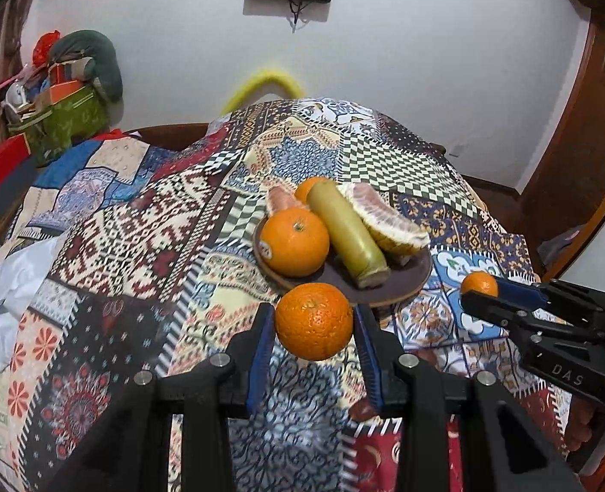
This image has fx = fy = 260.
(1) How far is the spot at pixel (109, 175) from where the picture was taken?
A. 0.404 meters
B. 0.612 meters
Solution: B.
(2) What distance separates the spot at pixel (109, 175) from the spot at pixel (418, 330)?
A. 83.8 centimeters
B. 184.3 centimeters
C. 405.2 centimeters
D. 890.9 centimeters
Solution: A.
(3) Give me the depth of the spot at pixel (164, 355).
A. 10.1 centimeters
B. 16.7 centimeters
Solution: B.
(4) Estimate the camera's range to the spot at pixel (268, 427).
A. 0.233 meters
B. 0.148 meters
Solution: B.
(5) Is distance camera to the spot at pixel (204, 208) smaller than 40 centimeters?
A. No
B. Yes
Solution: B.
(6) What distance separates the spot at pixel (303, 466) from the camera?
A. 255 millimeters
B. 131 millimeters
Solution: B.
